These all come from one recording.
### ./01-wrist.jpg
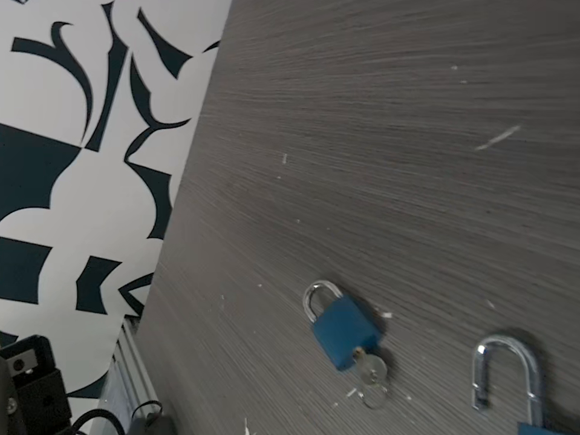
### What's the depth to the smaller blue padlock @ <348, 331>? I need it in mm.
313 mm

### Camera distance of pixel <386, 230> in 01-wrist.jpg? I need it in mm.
321 mm

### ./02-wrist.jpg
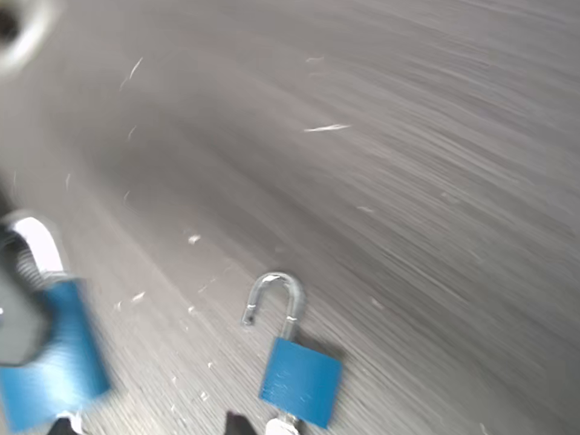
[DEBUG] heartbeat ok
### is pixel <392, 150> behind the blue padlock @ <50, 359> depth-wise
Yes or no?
yes

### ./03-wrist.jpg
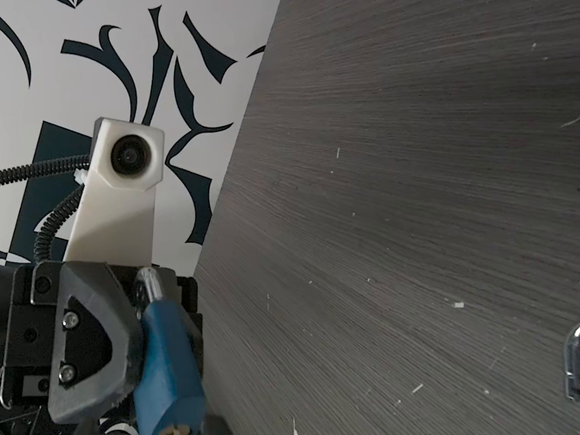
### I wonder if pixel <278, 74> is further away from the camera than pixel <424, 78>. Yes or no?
yes

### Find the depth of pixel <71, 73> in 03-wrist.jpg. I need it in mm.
543 mm

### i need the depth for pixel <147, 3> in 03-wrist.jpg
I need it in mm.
582 mm

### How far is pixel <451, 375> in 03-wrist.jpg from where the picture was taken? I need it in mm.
293 mm

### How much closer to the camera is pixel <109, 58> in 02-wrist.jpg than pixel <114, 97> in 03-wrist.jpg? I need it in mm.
202 mm

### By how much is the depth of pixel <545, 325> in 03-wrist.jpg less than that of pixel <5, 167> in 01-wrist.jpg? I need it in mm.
256 mm

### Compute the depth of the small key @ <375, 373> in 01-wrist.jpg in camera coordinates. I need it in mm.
304 mm

